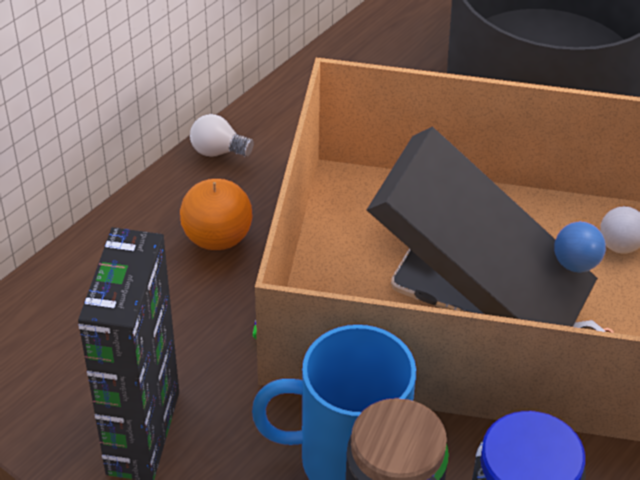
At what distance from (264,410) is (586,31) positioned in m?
0.596

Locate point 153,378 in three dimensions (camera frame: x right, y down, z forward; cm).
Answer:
(-11.9, 9.9, 102.4)

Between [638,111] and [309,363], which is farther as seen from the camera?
[638,111]

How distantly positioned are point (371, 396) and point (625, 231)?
0.275 meters

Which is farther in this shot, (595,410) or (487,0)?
(487,0)

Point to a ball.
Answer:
(580,247)

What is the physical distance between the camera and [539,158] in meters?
1.257

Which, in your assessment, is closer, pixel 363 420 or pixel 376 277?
pixel 363 420

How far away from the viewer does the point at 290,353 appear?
110.1cm

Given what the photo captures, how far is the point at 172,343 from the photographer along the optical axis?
1.076 meters

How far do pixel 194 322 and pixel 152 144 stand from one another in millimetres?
273

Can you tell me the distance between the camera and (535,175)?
127.3 centimetres

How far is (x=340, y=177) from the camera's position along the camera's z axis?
1290 millimetres

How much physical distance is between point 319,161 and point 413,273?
161 millimetres

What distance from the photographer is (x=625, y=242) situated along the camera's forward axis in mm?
1208

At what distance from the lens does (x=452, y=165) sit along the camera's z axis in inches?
43.70

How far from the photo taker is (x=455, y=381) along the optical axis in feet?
3.581

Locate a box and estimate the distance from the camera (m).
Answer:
[131, 352], 0.958 m

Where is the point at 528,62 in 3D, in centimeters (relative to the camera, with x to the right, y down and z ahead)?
(18.4, -15.6, 126.2)
